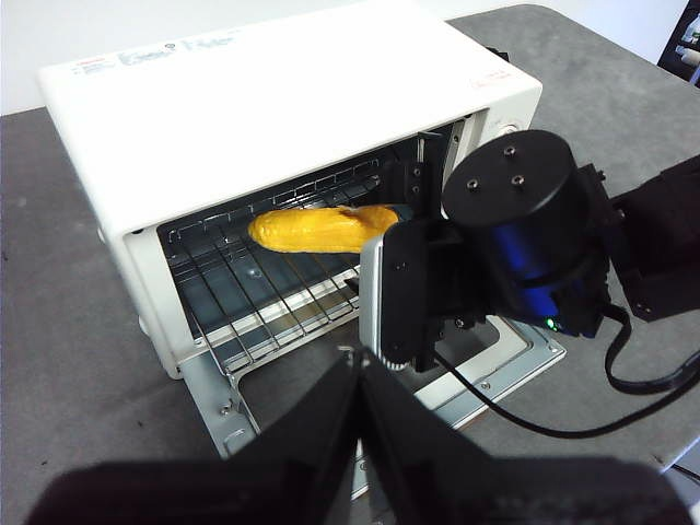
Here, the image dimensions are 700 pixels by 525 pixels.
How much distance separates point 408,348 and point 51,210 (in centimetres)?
49.7

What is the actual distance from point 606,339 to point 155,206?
0.437 meters

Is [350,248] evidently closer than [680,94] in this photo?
Yes

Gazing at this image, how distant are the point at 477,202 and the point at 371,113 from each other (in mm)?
179

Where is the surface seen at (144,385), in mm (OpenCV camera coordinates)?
(-187, 108, 438)

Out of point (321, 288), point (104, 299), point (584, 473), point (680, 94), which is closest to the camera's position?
point (584, 473)

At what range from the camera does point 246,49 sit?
1.400ft

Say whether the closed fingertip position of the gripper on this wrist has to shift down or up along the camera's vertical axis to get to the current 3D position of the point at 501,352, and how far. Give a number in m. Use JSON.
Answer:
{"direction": "down", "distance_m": 0.055}

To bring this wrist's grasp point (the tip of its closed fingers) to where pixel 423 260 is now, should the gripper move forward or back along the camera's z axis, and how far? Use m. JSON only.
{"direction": "forward", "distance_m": 0.124}

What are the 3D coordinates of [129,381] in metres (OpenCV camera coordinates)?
(-0.201, 0.104, 0.439)

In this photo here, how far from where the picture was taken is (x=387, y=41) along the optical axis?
453 millimetres

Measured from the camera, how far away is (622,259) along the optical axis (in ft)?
0.741

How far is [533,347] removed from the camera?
18.77 inches

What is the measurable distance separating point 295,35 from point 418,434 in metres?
0.438

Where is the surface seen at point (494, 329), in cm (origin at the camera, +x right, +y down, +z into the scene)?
(13.7, 6.7, 49.8)

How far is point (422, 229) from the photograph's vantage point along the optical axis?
0.244 metres

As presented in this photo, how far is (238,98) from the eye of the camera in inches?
14.76

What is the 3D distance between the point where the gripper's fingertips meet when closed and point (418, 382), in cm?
34.5

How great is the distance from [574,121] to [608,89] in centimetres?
13.3

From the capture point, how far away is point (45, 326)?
0.469 m

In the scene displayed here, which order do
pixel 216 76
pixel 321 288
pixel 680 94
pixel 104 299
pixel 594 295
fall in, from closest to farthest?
pixel 594 295
pixel 216 76
pixel 321 288
pixel 104 299
pixel 680 94

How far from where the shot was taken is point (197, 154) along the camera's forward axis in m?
0.329

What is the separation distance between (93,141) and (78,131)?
16 millimetres

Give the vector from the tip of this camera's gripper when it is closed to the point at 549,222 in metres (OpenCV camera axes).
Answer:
(0.079, -0.047, 0.084)

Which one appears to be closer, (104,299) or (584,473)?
(584,473)

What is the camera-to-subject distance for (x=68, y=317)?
1.565 ft
